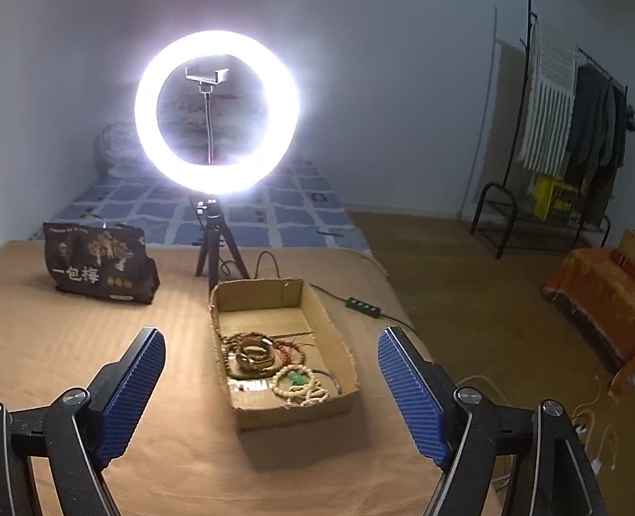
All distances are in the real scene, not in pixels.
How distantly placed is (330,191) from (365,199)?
2.395ft

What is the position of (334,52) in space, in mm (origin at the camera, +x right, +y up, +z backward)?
(126, 1101, -1485)

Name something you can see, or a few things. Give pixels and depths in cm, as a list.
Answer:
- cardboard box (328, 329): 49.7 cm
- tan-covered bed (195, 488): 28.3 cm
- jewelry (278, 365): 47.1 cm

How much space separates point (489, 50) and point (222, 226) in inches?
84.67

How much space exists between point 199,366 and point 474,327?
3.582ft

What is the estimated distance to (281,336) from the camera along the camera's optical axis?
0.53 m

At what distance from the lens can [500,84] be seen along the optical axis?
1723mm

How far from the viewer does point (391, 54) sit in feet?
5.04

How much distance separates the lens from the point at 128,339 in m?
0.46

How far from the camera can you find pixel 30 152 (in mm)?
614

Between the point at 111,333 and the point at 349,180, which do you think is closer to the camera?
the point at 111,333

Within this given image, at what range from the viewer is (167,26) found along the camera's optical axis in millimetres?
1201

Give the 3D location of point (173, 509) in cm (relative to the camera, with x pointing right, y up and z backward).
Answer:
(-14.7, -28.7, -25.1)

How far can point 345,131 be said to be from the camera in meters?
1.73

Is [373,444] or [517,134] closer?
[373,444]

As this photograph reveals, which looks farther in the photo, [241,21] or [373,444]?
[241,21]

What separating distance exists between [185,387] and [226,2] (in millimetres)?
1717

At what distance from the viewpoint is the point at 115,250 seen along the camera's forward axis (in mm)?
495
